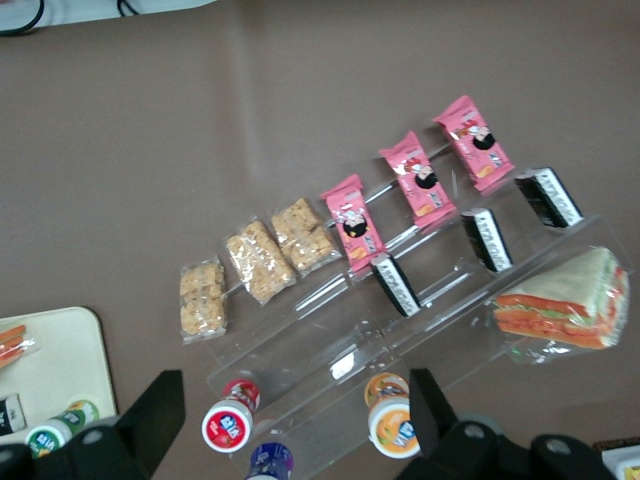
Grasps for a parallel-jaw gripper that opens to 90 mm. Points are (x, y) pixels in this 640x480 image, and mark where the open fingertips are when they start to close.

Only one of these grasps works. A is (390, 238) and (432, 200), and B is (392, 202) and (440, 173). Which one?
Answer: B

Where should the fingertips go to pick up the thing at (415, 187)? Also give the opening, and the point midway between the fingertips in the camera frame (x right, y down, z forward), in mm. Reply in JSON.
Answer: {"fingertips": [[386, 187], [445, 184]], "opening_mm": 84, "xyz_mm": [130, -77, 547]}

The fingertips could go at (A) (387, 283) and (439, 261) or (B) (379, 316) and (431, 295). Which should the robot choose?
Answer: B

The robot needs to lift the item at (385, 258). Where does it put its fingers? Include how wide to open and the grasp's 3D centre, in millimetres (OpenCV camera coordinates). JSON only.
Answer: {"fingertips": [[375, 294], [410, 272]], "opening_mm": 51, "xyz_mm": [85, 53, 478]}

